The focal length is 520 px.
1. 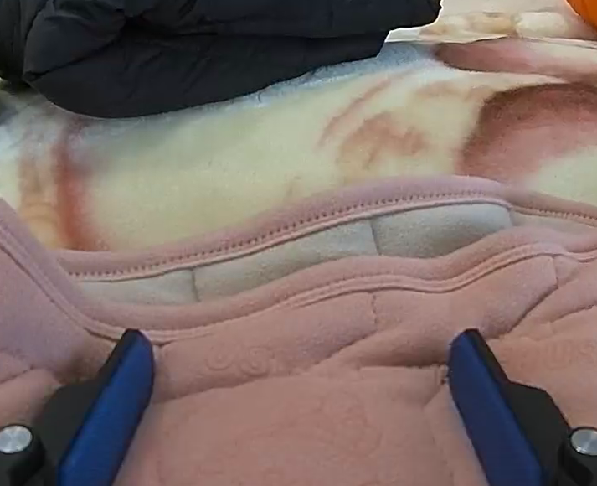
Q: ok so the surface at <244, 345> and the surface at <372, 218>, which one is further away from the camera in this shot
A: surface at <372, 218>
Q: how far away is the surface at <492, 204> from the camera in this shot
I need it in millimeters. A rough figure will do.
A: 168
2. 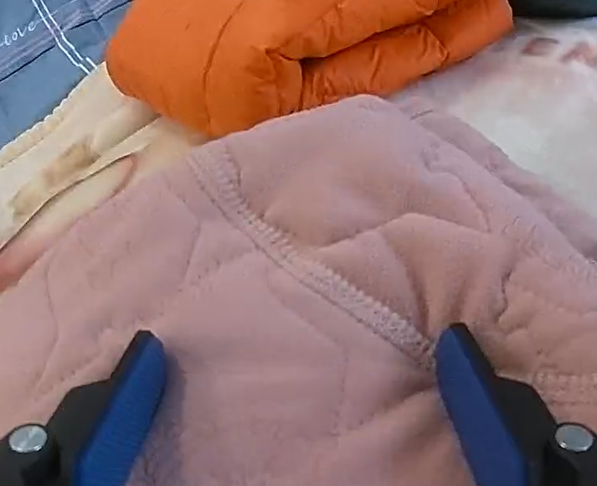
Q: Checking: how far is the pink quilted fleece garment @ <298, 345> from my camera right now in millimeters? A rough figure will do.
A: 125
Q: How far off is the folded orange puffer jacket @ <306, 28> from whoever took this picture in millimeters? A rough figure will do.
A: 270
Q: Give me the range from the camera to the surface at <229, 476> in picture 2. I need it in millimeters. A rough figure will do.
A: 109
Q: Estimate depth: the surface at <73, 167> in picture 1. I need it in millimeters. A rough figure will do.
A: 225
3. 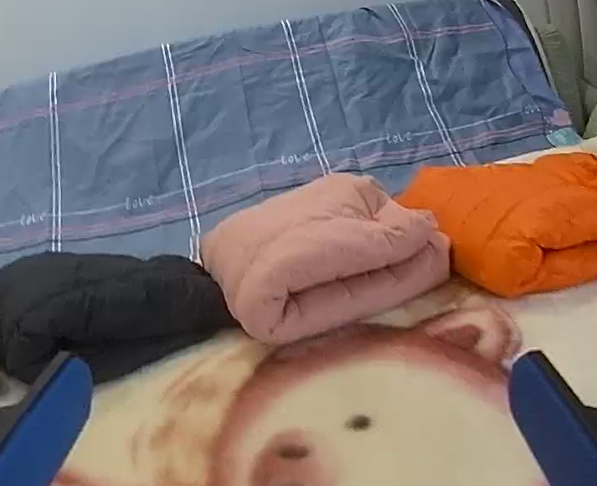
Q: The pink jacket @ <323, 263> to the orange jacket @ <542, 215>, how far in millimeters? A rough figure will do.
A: 220
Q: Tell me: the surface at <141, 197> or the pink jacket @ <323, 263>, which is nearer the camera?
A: pink jacket @ <323, 263>
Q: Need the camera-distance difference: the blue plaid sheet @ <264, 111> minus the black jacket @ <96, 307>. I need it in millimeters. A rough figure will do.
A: 706
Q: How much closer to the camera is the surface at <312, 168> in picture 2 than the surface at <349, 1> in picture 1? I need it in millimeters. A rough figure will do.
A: 119
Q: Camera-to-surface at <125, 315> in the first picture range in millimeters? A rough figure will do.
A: 131
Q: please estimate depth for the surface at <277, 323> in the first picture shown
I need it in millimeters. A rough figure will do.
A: 128
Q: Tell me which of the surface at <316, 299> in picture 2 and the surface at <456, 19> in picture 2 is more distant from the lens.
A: surface at <456, 19> in picture 2
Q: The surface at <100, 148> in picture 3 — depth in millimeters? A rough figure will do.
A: 1133
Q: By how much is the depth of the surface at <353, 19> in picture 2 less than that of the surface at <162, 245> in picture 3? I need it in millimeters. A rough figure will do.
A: 788
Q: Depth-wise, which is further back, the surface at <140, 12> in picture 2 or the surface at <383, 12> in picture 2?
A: surface at <140, 12> in picture 2
